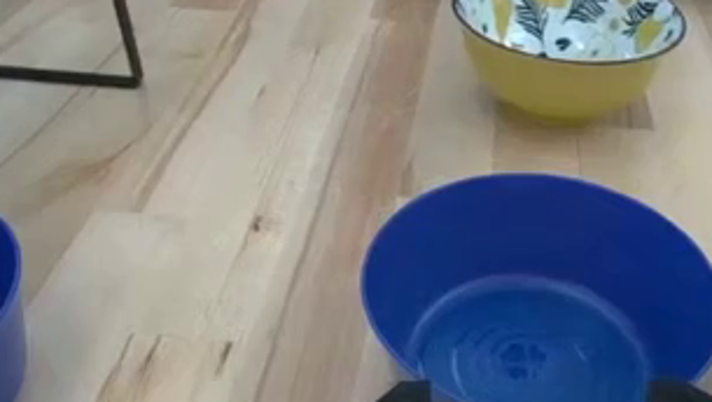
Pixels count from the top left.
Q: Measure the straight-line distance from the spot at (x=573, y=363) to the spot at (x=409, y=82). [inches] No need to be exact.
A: approx 9in
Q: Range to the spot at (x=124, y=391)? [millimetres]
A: The spot at (x=124, y=391) sits about 278mm away.
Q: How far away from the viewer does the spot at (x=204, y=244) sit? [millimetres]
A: Estimated at 343mm.
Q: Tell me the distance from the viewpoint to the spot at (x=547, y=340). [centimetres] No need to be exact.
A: Somewhere near 28cm.
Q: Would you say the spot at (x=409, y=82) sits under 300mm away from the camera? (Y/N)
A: N
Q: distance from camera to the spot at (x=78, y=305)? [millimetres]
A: About 316mm.
